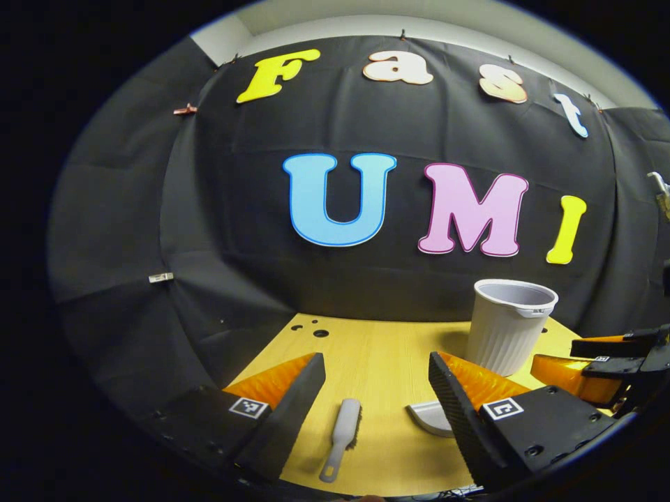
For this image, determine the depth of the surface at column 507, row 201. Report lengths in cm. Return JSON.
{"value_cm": 49.3}
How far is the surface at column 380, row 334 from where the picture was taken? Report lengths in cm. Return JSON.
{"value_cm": 67.0}
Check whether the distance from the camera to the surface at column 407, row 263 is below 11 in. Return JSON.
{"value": false}
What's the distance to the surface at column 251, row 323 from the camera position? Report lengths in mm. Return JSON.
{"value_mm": 747}
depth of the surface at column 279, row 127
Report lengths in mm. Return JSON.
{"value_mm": 590}
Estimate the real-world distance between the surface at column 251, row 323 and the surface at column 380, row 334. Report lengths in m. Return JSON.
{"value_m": 0.465}
